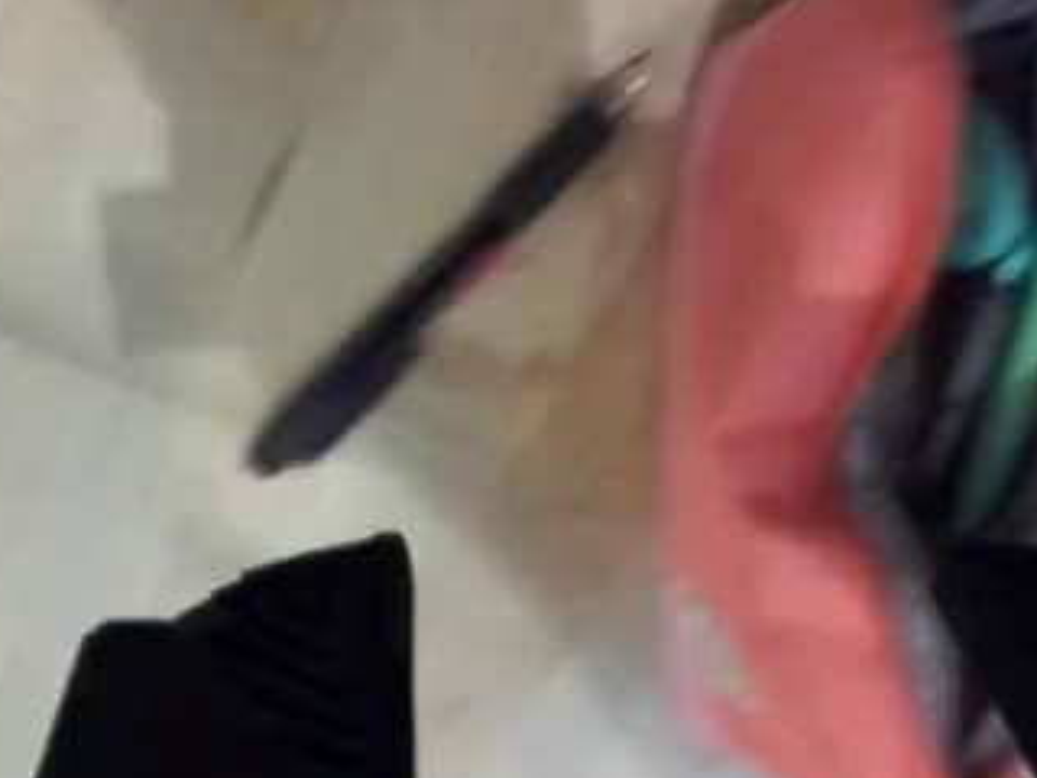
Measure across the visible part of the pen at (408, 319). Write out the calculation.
Physical size ≈ 13.9 cm
Edge pixels: (260, 473), (646, 74)
Size in pixels = √((646 − 260)² + (473 − 74)²) = 555 px
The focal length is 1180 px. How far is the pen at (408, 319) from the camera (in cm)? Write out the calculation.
Depth = focal length × physical size / size in pixels = 1180 × 13.9 / 555 = 29.6 cm
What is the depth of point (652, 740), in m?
0.38
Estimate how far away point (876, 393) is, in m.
0.30
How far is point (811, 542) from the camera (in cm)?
26.5
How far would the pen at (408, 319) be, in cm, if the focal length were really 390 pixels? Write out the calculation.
Depth = focal length × physical size / size in pixels = 390 × 13.9 / 555 = 9.8 cm
